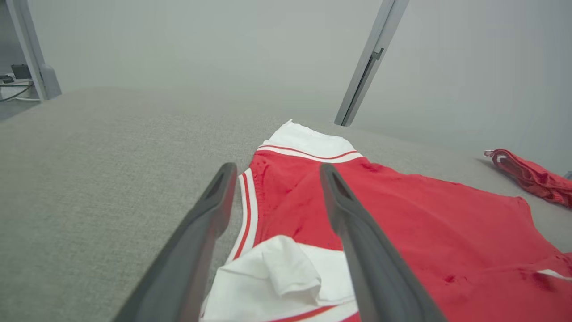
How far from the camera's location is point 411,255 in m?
0.222

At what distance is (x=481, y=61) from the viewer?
2.184ft

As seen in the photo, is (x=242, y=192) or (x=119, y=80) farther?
(x=119, y=80)

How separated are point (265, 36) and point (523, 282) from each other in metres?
0.716

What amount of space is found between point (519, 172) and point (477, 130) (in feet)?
1.534

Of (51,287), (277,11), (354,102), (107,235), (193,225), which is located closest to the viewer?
(193,225)

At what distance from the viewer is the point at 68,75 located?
0.713m

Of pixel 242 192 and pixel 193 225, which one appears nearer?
pixel 193 225

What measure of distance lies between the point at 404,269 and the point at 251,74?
0.716 metres

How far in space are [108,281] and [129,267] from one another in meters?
0.015

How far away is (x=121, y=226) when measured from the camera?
18.5cm

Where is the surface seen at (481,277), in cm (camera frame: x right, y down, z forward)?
(20.5, 13.2, 21.8)

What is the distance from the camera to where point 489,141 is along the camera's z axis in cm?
83.4

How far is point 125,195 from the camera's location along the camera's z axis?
21.0 cm

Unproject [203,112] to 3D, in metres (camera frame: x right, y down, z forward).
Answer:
(-0.147, -0.073, 0.390)

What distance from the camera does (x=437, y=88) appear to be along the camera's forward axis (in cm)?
72.0

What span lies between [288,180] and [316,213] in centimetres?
4.9

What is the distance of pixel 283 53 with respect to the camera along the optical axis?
2.176 ft

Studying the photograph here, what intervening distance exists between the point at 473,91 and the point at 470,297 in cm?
77.8

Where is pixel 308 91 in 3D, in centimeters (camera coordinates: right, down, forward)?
(7.3, -20.4, 73.1)

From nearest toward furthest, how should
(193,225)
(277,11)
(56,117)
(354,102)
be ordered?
(193,225), (56,117), (277,11), (354,102)

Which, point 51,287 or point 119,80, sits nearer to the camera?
point 51,287

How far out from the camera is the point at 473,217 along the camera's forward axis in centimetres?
29.5
